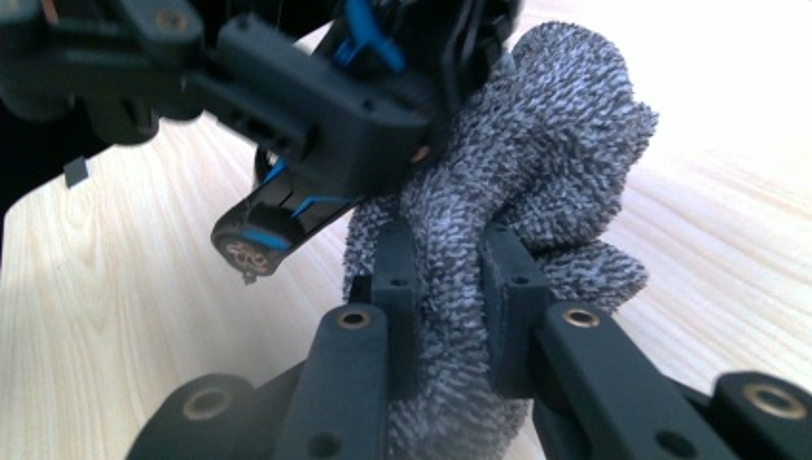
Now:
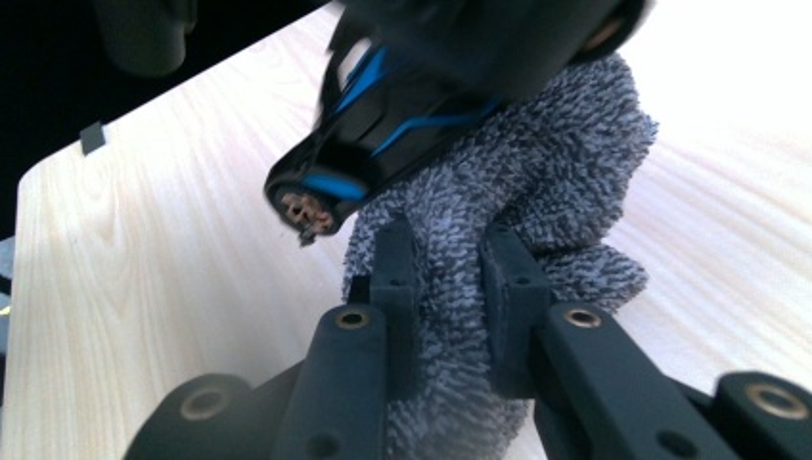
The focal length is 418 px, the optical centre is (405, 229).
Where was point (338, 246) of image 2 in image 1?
[298, 261]
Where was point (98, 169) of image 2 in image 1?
[81, 200]
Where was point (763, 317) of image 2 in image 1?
[652, 303]
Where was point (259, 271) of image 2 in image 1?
[228, 286]
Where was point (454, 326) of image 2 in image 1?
moved
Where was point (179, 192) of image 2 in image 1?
[156, 219]
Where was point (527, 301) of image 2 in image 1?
on the gripper
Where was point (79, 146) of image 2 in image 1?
[63, 180]
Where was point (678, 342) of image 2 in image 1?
hidden
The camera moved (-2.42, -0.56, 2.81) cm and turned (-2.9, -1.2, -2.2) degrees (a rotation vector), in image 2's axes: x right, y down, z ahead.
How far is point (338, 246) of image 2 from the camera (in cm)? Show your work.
In image 1: (298, 261)
Lens distortion: small
With the camera's turn undone = (298, 261) rotated by (2.9, 1.2, 2.2) degrees = (307, 236)
Parallax in x = 307 - 338 = -31 px
Pixels from centre = 307 - 405 = -98 px
Depth = (focal length * move right - pixels from centre * move ahead) / parallax = (418 * (-2.42) - (-98) * 2.81) / (-31) = (-1011.56 - (-275.38)) / (-31) = -736.18 / (-31) = 23.7 cm
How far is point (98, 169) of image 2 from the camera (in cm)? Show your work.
In image 1: (81, 200)
Lens distortion: small
With the camera's turn undone = (81, 200) rotated by (2.9, 1.2, 2.2) degrees = (95, 167)
Parallax in x = 95 - 98 = -3 px, too small to triangulate
Depth by eye ≈ 35.4 cm
